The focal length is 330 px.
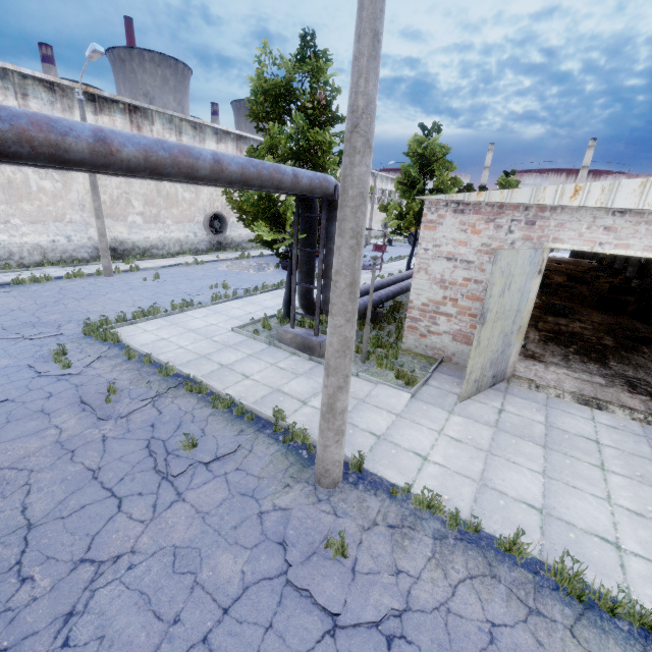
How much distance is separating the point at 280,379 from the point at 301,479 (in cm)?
355

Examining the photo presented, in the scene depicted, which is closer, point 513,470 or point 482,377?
point 513,470

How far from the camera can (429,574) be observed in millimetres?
4418

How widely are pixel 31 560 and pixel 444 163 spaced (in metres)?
24.6

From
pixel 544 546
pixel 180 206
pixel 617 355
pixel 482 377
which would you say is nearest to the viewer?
pixel 544 546

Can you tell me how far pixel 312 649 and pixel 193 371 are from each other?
6.96 meters

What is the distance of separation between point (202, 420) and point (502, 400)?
7638 millimetres

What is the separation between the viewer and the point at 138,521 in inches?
191

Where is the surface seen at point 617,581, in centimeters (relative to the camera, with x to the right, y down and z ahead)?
(403, 352, 450)

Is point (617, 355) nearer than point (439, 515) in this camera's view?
No

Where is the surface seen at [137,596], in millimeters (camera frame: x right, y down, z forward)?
(-2283, 3267, 3938)

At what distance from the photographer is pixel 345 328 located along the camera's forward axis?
15.3ft

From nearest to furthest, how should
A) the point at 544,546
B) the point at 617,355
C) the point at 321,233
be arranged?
the point at 544,546 < the point at 321,233 < the point at 617,355

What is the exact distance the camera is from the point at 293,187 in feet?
25.2

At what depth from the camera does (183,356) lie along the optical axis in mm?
9938

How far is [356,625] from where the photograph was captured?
3.79 meters

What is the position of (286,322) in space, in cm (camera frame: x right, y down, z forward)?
(-147, -13, 1225)

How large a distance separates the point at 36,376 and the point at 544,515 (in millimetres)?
11549

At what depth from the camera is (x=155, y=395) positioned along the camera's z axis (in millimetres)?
7727

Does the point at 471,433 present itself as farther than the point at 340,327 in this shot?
Yes

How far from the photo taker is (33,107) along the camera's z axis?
17.5m

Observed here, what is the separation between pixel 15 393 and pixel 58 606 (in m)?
5.82

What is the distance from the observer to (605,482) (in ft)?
20.4
